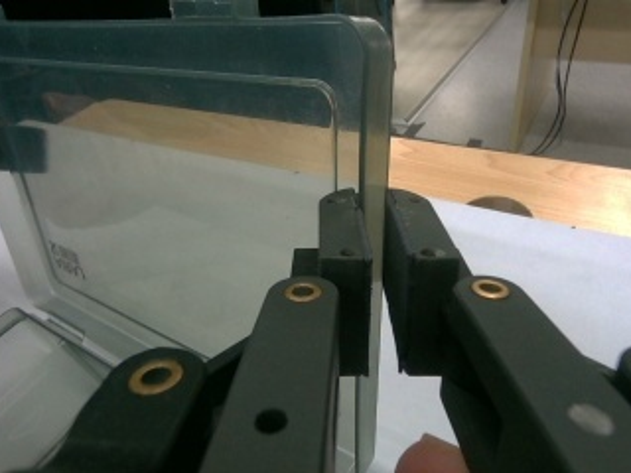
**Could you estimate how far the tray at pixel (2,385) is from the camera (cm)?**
The tray at pixel (2,385) sits about 19.9 cm away.

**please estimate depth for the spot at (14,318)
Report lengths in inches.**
Approximately 8.7 in.

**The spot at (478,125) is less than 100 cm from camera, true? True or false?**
False

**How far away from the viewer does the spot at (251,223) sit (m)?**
About 0.142 m.

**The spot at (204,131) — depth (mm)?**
It's roughly 140 mm from the lens.

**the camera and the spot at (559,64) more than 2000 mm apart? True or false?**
False

